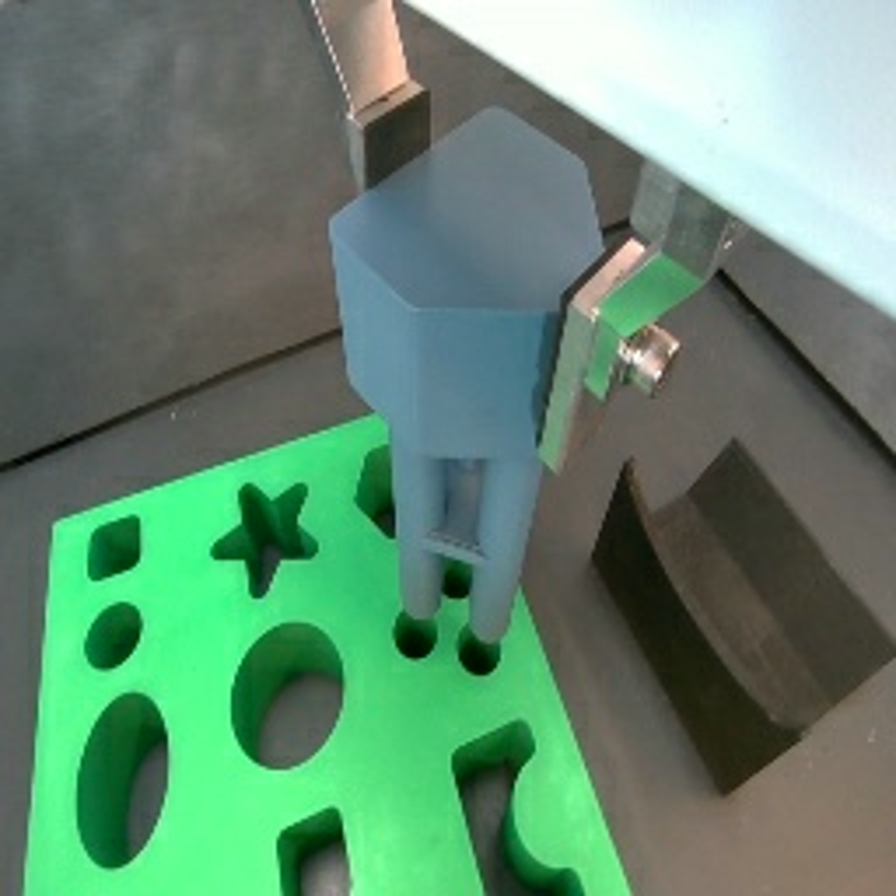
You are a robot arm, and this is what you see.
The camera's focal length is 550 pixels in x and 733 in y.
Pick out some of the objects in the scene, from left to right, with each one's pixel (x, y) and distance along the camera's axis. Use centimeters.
1. green shape sorting board: [176, 614], 27.3 cm
2. black curved block: [736, 610], 32.5 cm

